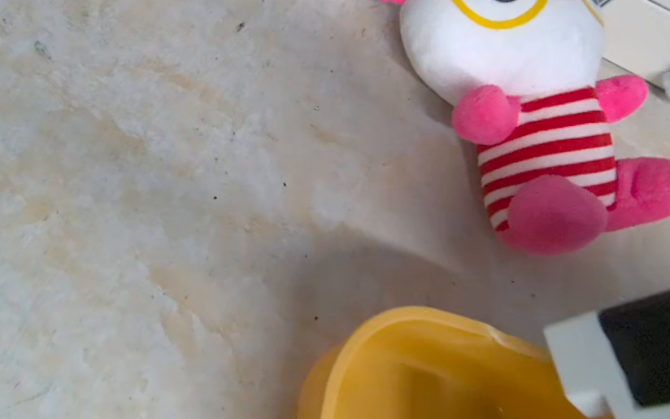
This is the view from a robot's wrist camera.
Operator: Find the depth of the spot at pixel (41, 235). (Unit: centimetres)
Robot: 26.8
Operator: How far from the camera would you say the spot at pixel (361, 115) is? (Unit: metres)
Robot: 0.366
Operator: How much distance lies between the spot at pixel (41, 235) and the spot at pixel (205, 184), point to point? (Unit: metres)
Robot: 0.095
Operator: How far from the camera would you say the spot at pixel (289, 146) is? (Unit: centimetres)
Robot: 34.0
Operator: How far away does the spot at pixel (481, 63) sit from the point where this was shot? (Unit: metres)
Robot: 0.333
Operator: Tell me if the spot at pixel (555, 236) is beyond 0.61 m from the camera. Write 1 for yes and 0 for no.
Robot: 0
